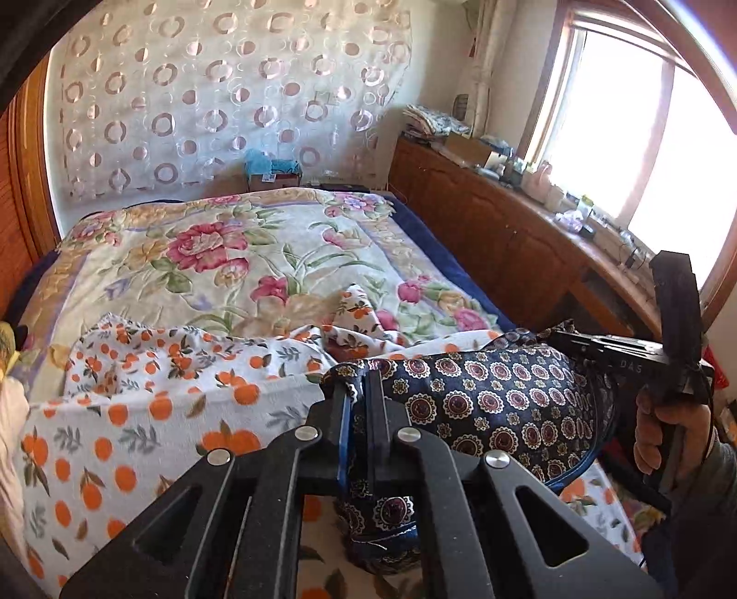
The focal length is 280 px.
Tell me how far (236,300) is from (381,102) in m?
1.672

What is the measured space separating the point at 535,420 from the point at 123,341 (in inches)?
26.97

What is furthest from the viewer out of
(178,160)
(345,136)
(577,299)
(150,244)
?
(345,136)

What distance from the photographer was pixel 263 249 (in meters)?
0.813

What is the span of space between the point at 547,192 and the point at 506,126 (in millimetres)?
600

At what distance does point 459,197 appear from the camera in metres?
1.470

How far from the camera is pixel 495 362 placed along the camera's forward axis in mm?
152

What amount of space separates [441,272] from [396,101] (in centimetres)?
142.6

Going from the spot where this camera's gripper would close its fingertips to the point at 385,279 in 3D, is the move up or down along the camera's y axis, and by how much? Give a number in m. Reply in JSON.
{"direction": "up", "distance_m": 0.124}

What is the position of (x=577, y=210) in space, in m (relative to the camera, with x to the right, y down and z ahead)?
(1.113, -0.510, 1.079)

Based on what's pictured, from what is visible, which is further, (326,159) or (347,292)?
(326,159)

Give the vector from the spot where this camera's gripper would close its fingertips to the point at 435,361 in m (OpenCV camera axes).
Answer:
(0.040, -0.007, 0.016)

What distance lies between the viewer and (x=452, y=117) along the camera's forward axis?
1.591 meters

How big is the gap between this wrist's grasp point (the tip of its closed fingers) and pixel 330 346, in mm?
390

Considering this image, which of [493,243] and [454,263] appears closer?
[454,263]

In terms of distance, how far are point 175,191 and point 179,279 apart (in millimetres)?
1217

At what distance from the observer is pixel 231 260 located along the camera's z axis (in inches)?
29.37

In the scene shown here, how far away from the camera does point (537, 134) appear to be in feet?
4.216

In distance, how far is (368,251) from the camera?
927mm

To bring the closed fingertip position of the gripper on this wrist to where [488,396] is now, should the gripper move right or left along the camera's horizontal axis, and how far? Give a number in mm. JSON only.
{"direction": "right", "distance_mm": 66}

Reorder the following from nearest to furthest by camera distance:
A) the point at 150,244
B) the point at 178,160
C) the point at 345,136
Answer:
the point at 150,244 < the point at 178,160 < the point at 345,136

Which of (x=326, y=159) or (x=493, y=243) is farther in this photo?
(x=326, y=159)

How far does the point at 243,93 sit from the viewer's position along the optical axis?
1.200m

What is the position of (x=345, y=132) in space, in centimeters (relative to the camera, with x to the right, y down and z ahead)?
(-9.9, -115.9, 160.1)

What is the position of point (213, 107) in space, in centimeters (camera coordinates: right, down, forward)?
(-86.1, -118.6, 117.7)

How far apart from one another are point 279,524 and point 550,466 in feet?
0.482

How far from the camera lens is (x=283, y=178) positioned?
1517 millimetres
